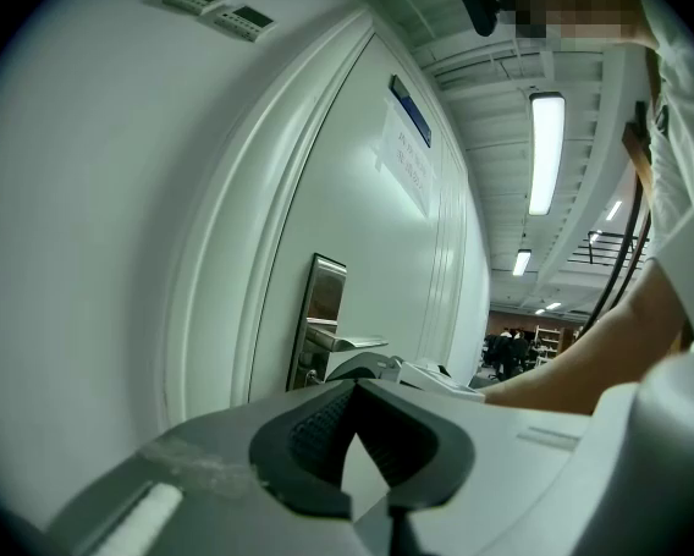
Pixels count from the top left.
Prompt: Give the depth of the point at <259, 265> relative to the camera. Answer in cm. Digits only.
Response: 21.8

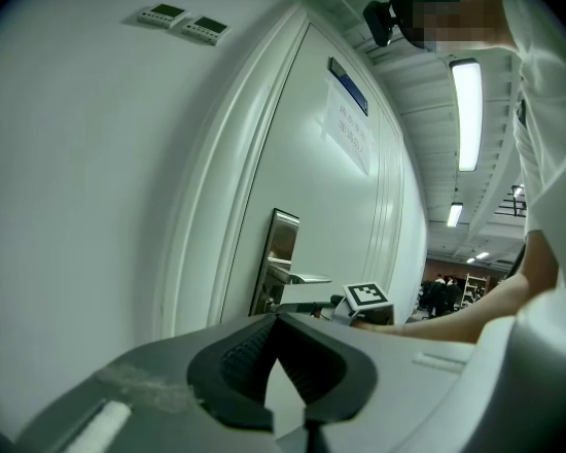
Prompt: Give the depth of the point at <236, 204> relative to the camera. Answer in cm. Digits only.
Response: 25.6

